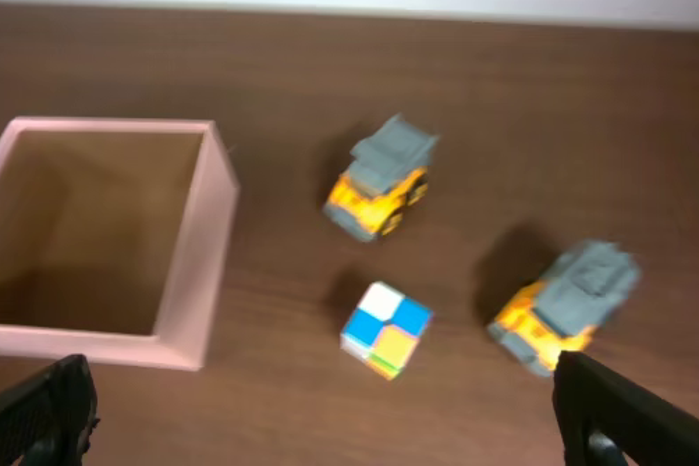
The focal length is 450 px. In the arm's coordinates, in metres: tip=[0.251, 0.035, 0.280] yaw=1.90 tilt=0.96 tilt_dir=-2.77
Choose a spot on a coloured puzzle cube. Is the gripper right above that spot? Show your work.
Coloured puzzle cube: at (386, 327)
Spot straight below the gripper: (334, 449)
Offset right in the picture ~ 0.041 m
Offset up in the picture ~ 0.080 m
Picture right, in the arm's axes = (cos(yaw), sin(yaw)) = (cos(1.90), sin(1.90)) = (-0.323, 0.946)
Picture up, in the arm's axes = (-sin(yaw), cos(yaw)) = (-0.946, -0.323)
Move = offset right * picture right + offset up * picture up = 0.041 * (-0.323, 0.946) + 0.080 * (-0.946, -0.323) = (-0.089, 0.013) m
Target = tip + move = (0.251, 0.035) + (-0.089, 0.013) = (0.162, 0.048) m
Length of the move = sqrt((-0.089)**2 + 0.013**2) = 0.090 m
Lined up (within 0.02 m)? 0.090 >= 0.02, so no
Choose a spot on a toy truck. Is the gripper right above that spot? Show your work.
Toy truck: at (382, 182)
Spot straight below the gripper: (334, 449)
Offset right in the picture ~ 0.045 m
Offset up in the picture ~ 0.199 m
Picture right, in the arm's axes = (cos(yaw), sin(yaw)) = (cos(1.90), sin(1.90)) = (-0.323, 0.946)
Picture up, in the arm's axes = (-sin(yaw), cos(yaw)) = (-0.946, -0.323)
Move = offset right * picture right + offset up * picture up = 0.045 * (-0.323, 0.946) + 0.199 * (-0.946, -0.323) = (-0.203, -0.022) m
Target = tip + move = (0.251, 0.035) + (-0.203, -0.022) = (0.048, 0.013) m
Length of the move = sqrt((-0.203)**2 + (-0.022)**2) = 0.204 m
Lined up (within 0.02 m)? 0.204 >= 0.02, so no
